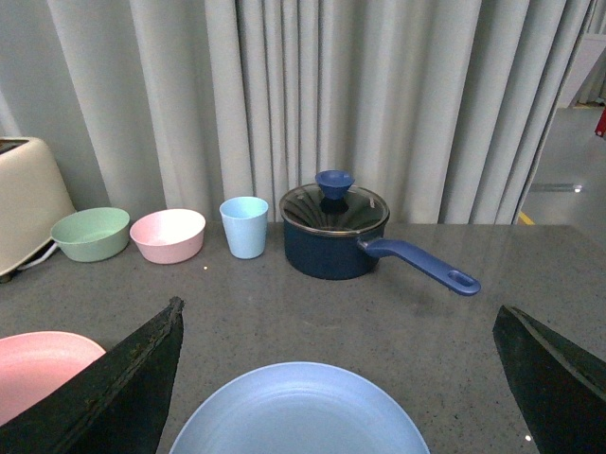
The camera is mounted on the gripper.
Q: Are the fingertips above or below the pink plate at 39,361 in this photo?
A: Above.
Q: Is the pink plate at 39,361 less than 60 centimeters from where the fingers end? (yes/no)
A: Yes.
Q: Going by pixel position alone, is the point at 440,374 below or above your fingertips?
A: Below.
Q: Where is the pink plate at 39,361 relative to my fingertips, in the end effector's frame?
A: 29.6 centimeters to the left, 25.7 centimeters down, 20.4 centimeters forward.
